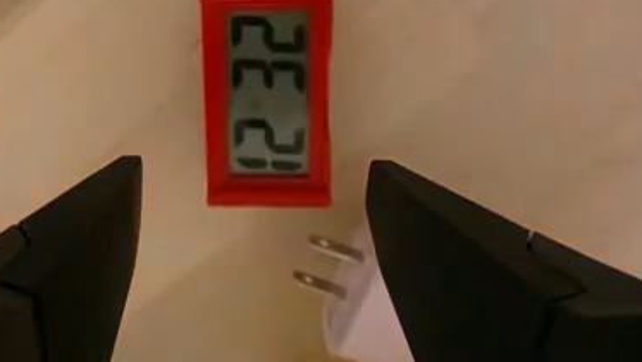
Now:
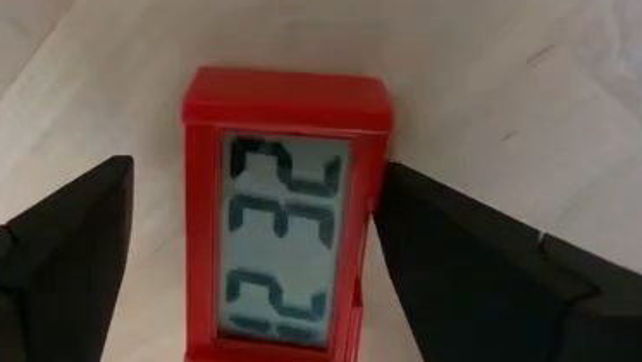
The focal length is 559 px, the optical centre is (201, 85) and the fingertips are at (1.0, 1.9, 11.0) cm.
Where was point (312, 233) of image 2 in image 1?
[290, 83]
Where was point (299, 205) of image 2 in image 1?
[279, 62]
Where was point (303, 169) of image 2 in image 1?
[280, 35]
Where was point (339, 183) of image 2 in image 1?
[304, 42]
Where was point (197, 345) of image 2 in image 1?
[215, 183]
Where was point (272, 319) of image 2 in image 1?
[268, 157]
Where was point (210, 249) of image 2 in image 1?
[222, 103]
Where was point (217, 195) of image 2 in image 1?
[224, 60]
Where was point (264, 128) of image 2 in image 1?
[254, 0]
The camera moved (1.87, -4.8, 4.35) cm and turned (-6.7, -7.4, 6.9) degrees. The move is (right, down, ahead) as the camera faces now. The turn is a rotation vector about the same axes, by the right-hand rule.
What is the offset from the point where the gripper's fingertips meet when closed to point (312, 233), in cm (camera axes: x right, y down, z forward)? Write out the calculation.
Match in image 1: (290, 83)
Lens distortion: small
Corrected for the turn = (290, 83) rotated by (6.7, 7.4, -6.9) degrees = (362, 1)
Shift in y = 1 − 233 = -232 px
Pixels from centre = 1 − 85 = -84 px
Depth = (focal length × move down − pixels from centre × move ahead) ÷ shift = (559 × (-4.8) − (-84) × 4.35) ÷ (-232) = (-2683.2 − (-365.4)) ÷ (-232) = -2317.8 ÷ (-232) = 10.0 cm
Right of the camera = (x − centre x) × depth ÷ focal length = (312 − 201) × 10.0 ÷ 559 = 2.0 cm
Down from the camera = (y − centre y) × depth ÷ focal length = (233 − 85) × 10.0 ÷ 559 = 2.6 cm
From the fingertips = (right, down, depth) − fingertips = (2.0, 2.6, 10.0) − (1.0, 1.9, 11.0) = (1.0, 0.7, -1.0) cm
Between the fingers? yes
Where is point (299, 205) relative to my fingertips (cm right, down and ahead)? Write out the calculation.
Match in image 1: (279, 62)
Lens distortion: small
Corrected for the turn = (279, 62) rotated by (6.7, 7.4, -6.9) degrees = (348, -20)
Shift in y = -20 − 205 = -225 px
Pixels from centre = -20 − 85 = -105 px
Depth = (focal length × move down − pixels from centre × move ahead) ÷ shift = (559 × (-4.8) − (-105) × 4.35) ÷ (-225) = (-2683.2 − (-456.75)) ÷ (-225) = -2226.45 ÷ (-225) = 9.9 cm
Right of the camera = (x − centre x) × depth ÷ focal length = (299 − 201) × 9.9 ÷ 559 = 1.7 cm
Down from the camera = (y − centre y) × depth ÷ focal length = (205 − 85) × 9.9 ÷ 559 = 2.1 cm
From the fingertips = (right, down, depth) − fingertips = (1.7, 2.1, 9.9) − (1.0, 1.9, 11.0) = (0.7, 0.2, -1.1) cm
Between the fingers? yes
